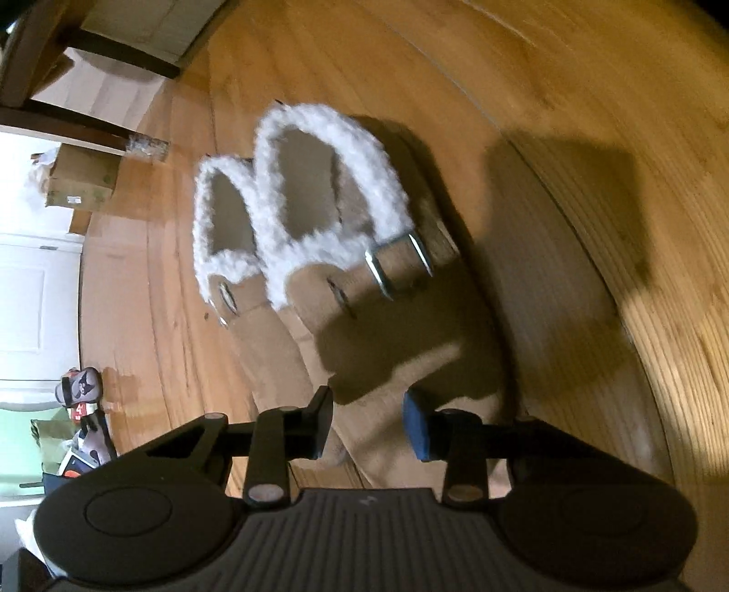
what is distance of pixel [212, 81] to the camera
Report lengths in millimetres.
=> It's roughly 427 millimetres from the lens.
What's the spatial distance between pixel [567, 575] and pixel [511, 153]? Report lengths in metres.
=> That's roughly 0.175 metres.
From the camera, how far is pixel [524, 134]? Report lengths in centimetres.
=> 14.6 centimetres.
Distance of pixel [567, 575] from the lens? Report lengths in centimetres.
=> Looks like 3.1 centimetres.
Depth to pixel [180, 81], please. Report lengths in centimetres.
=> Close to 57.6 centimetres.
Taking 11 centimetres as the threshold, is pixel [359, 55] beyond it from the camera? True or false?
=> true
